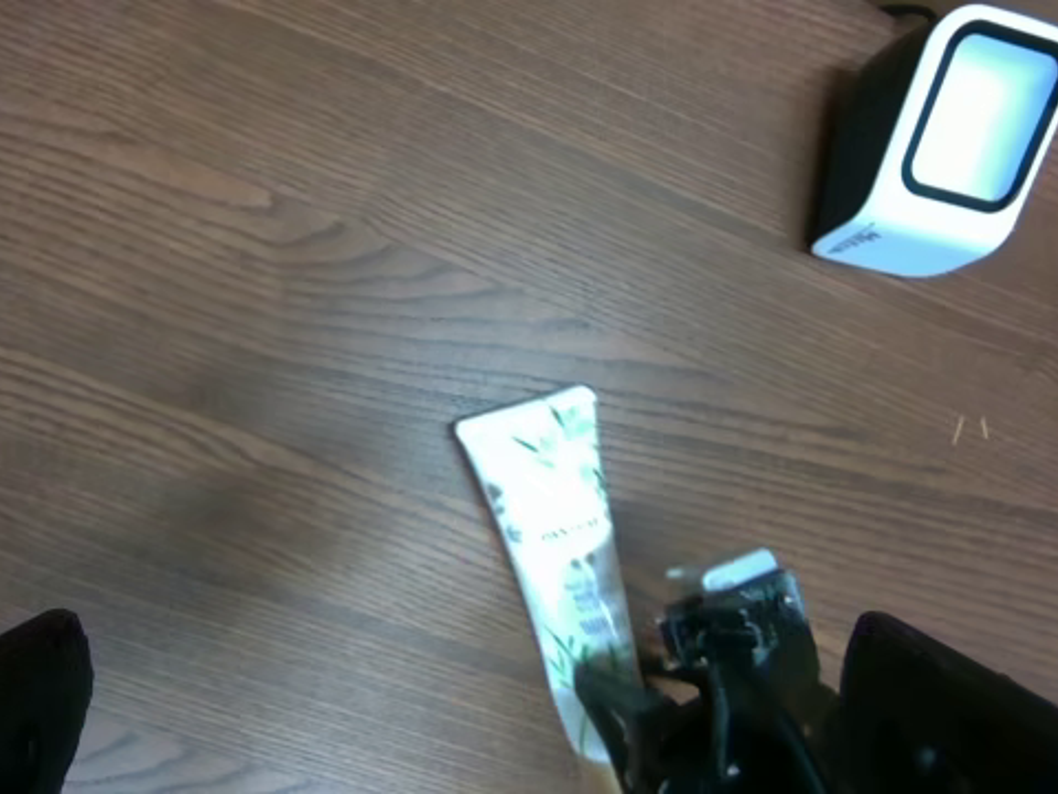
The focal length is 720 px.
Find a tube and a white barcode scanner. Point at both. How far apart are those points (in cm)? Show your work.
Tube: pixel (532, 442), depth: about 38.5 cm
White barcode scanner: pixel (959, 100), depth: about 35.9 cm
Difference across the image: about 27.6 cm
Depth difference = 38.5 - 35.9 = 2.6 cm
Distance = sqrt(difference across the image^2 + depth difference^2) = sqrt(27.6^2 + 2.6^2) = 27.7 cm
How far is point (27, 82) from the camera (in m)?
0.358
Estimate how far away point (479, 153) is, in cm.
39.7
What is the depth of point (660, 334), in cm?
41.3
